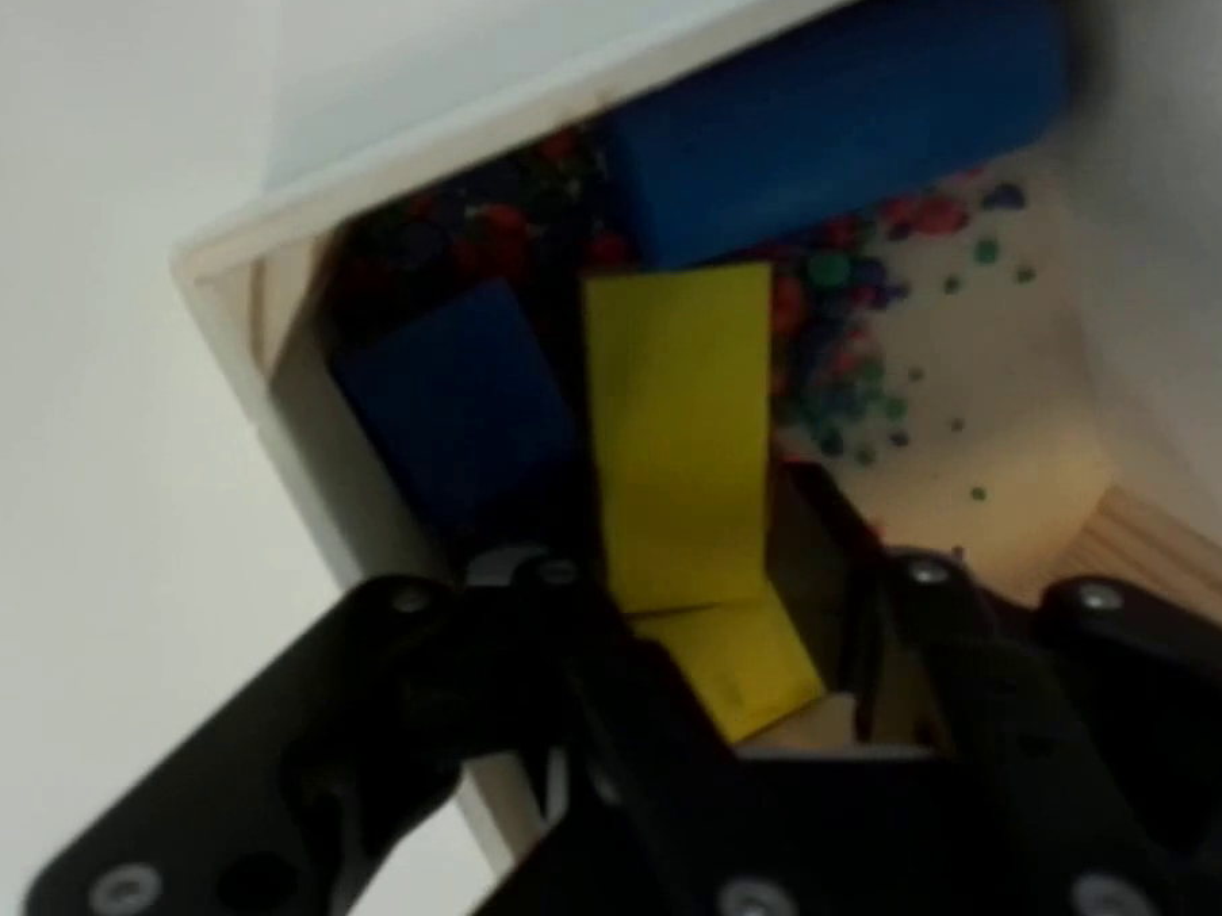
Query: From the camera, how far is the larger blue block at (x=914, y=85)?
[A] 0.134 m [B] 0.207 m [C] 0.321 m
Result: [A]
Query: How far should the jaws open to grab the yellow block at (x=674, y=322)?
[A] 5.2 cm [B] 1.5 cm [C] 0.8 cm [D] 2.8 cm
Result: [D]
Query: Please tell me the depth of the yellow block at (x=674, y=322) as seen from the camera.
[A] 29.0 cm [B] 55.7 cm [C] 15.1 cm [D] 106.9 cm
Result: [C]
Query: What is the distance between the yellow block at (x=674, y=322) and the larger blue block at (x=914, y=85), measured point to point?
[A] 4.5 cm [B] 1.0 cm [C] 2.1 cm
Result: [A]
